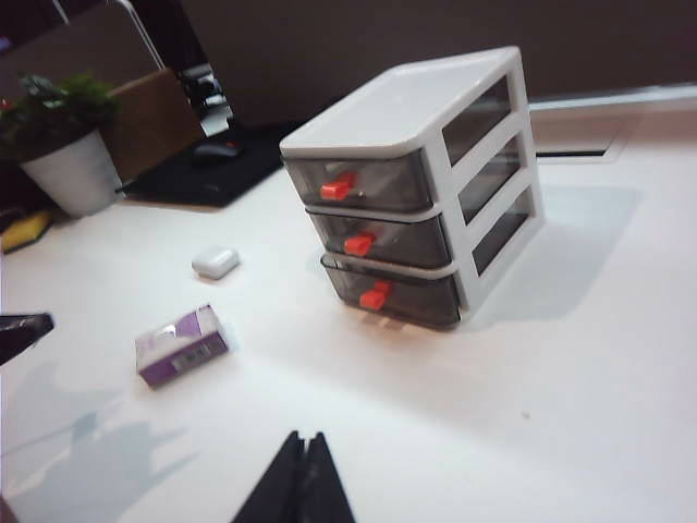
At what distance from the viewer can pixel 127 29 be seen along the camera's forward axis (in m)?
1.129

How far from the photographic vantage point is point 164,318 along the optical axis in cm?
54.2

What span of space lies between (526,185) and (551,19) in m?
0.271

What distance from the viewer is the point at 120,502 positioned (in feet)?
1.148

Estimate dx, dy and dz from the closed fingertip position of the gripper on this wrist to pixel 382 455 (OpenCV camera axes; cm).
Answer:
(2.7, 8.7, 21.8)

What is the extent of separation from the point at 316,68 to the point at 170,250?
1.286 feet

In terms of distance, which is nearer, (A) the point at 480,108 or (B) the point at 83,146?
(A) the point at 480,108

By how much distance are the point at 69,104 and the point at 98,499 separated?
0.768 m

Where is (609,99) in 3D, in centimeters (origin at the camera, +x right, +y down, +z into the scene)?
(31.5, -19.8, 61.7)

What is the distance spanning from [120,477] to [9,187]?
0.877 meters

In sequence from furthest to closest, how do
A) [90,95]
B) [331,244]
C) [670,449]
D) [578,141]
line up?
1. [90,95]
2. [578,141]
3. [331,244]
4. [670,449]

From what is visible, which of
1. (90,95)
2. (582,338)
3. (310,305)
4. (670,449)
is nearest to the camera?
(670,449)

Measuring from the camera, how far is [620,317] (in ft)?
1.135

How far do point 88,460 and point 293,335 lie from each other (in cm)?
18.8

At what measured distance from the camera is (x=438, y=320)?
38.2cm

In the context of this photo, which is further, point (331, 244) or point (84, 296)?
point (84, 296)

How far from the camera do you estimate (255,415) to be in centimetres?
37.8

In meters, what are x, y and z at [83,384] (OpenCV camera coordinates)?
(-0.266, 0.122, 0.488)

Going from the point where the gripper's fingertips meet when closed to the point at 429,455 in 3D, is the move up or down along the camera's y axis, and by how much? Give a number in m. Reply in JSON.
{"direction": "down", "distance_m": 0.083}

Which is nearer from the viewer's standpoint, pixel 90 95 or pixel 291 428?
pixel 291 428

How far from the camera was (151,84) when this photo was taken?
3.428 feet

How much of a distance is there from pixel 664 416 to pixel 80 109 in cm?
99.1

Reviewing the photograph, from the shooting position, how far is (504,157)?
1.350 ft

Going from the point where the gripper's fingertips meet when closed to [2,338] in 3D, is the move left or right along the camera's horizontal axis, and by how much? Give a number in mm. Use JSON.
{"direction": "left", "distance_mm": 209}

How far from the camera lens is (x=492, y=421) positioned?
0.310 metres

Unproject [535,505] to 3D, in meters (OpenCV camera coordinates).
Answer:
(0.094, 0.128, 0.260)

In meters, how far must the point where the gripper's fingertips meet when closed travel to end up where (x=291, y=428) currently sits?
0.276
